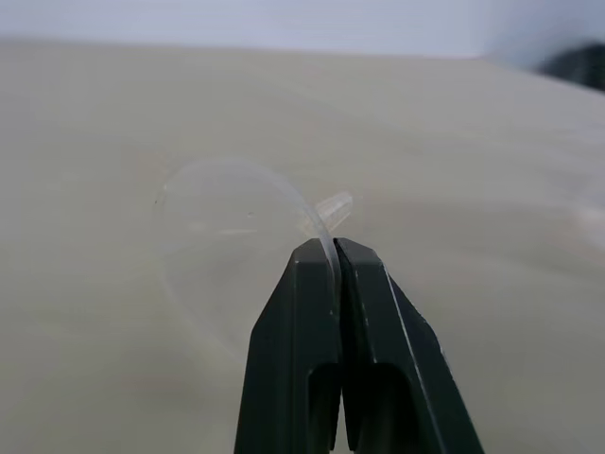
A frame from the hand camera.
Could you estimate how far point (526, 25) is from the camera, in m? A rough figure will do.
Estimated at 0.82 m.
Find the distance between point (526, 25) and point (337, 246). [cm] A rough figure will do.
I'd say 100 cm.
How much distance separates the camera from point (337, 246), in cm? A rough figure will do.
I'd estimate 9 cm.
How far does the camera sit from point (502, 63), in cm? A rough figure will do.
I'd estimate 84 cm.
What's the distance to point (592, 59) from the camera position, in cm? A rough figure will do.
I'd estimate 88 cm.
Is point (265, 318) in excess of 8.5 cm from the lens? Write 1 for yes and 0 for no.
0
